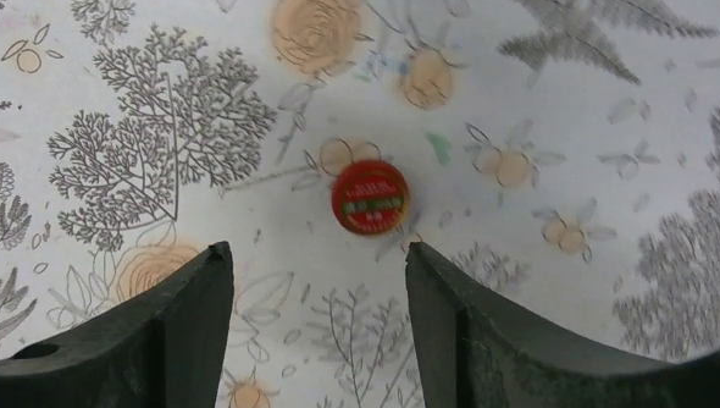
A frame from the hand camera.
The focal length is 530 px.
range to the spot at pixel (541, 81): 177 mm
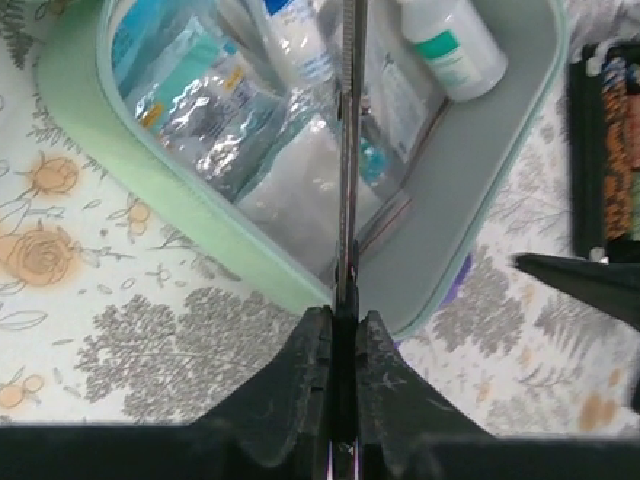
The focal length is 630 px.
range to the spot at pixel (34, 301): 303 mm
